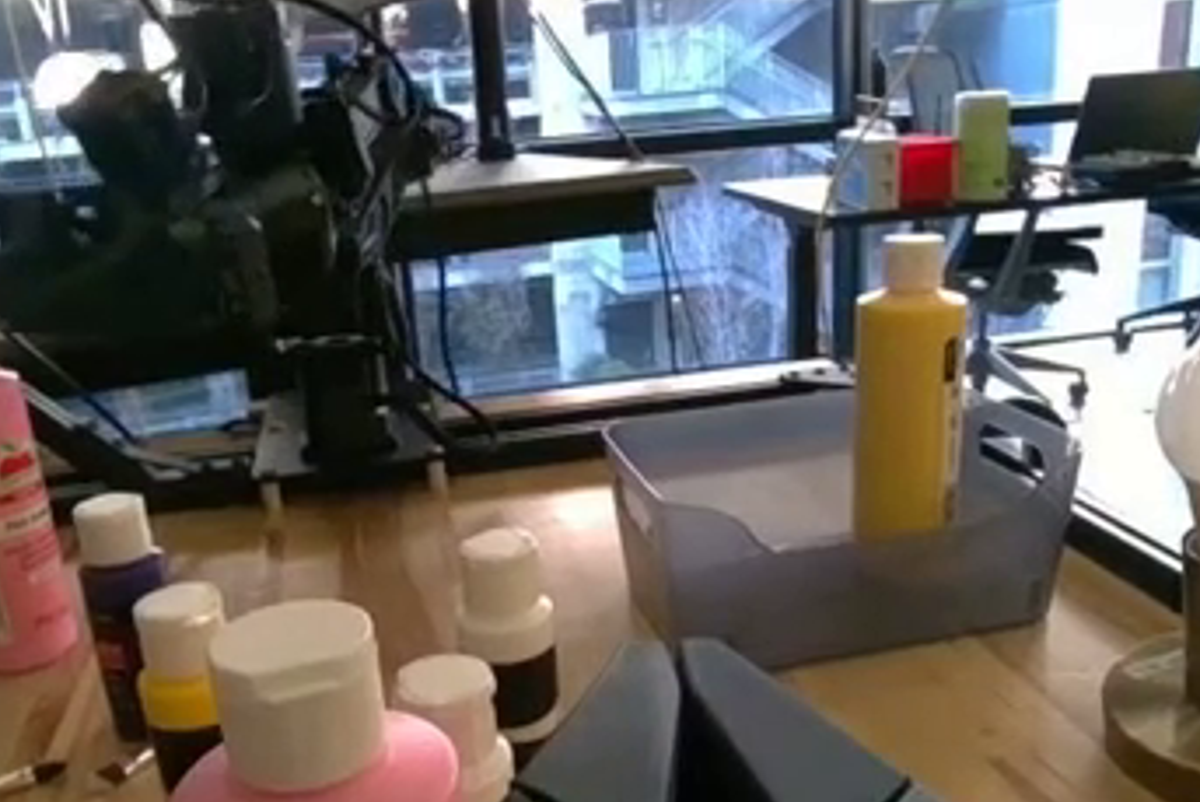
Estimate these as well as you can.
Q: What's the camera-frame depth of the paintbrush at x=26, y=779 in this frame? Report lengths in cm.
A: around 44.6 cm
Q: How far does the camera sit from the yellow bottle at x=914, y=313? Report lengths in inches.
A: around 18.8 in
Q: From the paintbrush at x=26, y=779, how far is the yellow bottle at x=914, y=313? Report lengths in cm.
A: around 40.7 cm
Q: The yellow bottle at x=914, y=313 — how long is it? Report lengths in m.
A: around 0.131 m
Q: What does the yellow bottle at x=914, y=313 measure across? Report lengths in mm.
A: around 45 mm
